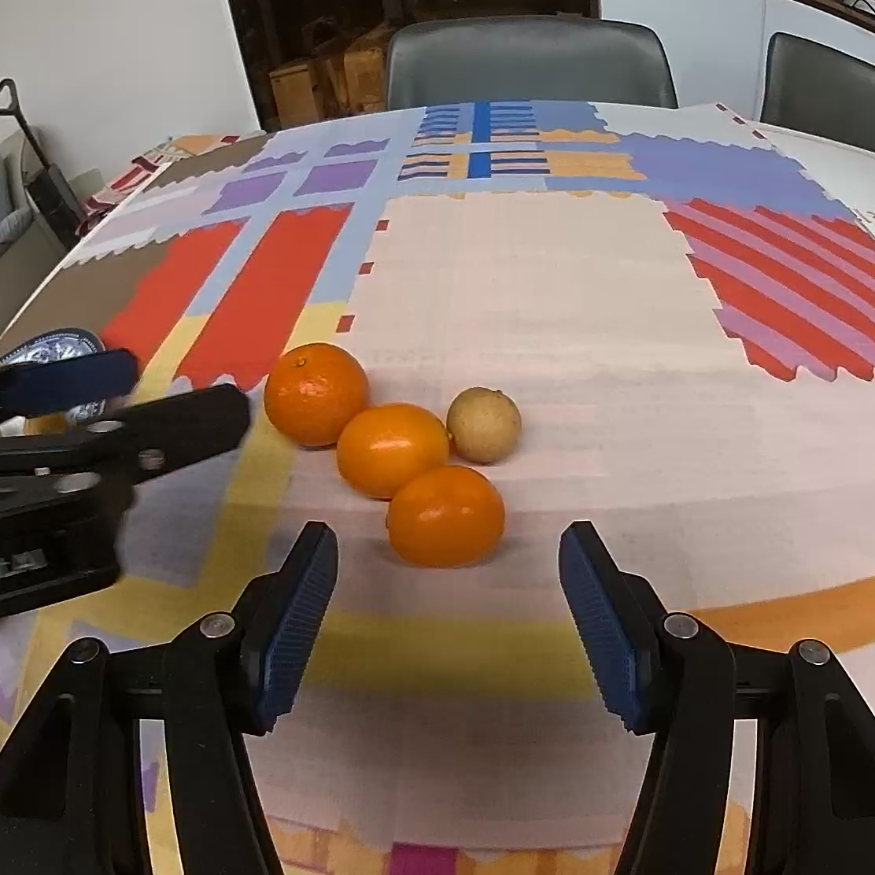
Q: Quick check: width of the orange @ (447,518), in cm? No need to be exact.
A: Approximately 3 cm.
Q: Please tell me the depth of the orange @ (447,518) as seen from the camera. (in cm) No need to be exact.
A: Approximately 13 cm.
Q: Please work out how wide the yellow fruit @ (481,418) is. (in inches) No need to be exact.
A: Approximately 1 in.
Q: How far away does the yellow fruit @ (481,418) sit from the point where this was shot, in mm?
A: Approximately 158 mm.
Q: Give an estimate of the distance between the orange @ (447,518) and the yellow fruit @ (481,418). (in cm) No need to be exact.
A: Approximately 4 cm.
